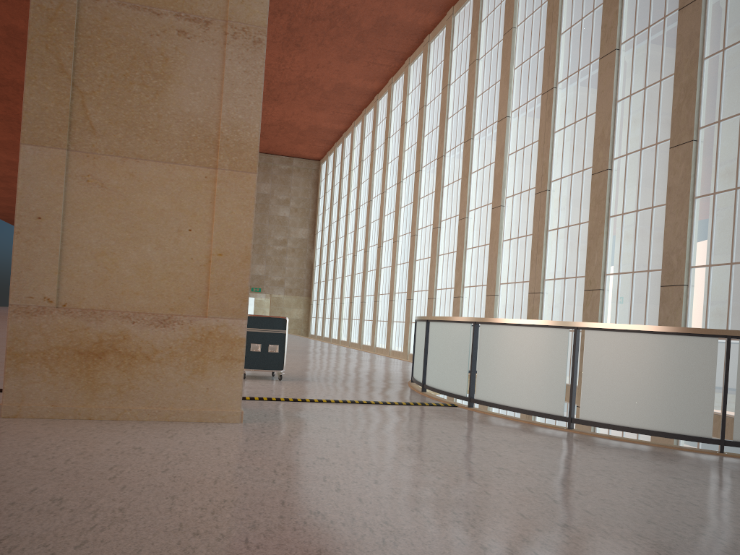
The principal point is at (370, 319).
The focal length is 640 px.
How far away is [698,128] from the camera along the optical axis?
1543 cm

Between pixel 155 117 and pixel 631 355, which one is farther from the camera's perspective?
pixel 631 355

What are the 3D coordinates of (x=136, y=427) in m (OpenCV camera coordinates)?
(-2.97, 1.37, 8.13)

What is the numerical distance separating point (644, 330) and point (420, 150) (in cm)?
2675

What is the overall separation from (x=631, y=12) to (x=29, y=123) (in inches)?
657

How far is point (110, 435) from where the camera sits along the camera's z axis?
7523 mm

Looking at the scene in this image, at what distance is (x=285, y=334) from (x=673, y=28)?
12693mm

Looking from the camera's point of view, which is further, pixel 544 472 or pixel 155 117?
pixel 155 117

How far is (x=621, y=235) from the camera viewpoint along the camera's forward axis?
18.0 metres

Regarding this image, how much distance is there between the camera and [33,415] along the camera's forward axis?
325 inches

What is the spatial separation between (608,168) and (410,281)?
17154 mm

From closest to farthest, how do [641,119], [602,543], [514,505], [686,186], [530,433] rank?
[602,543], [514,505], [530,433], [686,186], [641,119]

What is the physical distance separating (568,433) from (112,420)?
6.71m

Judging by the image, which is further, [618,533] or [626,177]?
[626,177]

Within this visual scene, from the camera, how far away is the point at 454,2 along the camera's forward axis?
102 ft

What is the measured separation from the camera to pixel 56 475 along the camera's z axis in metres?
5.64

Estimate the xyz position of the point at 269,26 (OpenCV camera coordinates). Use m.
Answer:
(-5.51, -16.02, 34.96)

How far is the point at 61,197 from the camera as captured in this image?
8351 millimetres

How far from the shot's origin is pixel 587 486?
258 inches

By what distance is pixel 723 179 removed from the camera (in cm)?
1462

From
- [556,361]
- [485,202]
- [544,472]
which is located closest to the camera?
[544,472]

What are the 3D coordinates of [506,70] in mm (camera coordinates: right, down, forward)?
(5394, -9858, 25321)

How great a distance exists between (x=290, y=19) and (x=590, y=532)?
113ft
